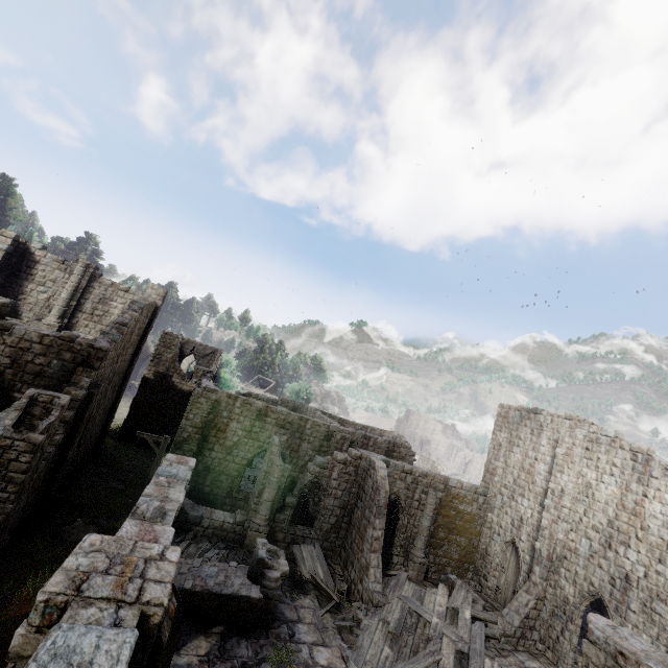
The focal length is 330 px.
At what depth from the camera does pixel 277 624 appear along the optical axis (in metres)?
12.7

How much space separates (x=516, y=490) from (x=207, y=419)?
20030mm

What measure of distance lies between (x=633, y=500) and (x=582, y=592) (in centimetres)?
510

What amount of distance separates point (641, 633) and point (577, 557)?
323 cm

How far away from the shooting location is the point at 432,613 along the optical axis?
14.2 metres

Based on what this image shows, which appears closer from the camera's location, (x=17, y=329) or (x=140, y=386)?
(x=17, y=329)

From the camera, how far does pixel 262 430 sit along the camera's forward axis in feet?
72.1

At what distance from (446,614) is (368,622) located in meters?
3.41

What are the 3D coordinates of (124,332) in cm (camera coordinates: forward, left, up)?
(1906, 1194, 9)

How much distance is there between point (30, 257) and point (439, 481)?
31.7 metres

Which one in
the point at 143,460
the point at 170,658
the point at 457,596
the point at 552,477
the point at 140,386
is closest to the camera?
the point at 170,658

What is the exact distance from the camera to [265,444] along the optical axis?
72.1 feet

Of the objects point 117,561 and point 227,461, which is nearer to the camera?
point 117,561

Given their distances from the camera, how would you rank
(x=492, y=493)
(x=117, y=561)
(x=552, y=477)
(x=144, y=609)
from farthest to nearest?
(x=492, y=493) → (x=552, y=477) → (x=117, y=561) → (x=144, y=609)

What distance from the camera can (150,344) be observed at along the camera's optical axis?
2098 inches

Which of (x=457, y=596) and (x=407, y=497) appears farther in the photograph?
(x=407, y=497)

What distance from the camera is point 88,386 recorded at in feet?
52.5

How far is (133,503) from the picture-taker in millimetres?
19000

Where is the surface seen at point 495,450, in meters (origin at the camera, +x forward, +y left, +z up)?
(23.41, -11.30, -8.16)

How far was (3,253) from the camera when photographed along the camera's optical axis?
863 inches

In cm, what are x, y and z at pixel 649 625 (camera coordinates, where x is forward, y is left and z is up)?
(1374, -1299, -1200)

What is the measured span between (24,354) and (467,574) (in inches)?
1104

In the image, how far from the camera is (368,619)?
45.6ft
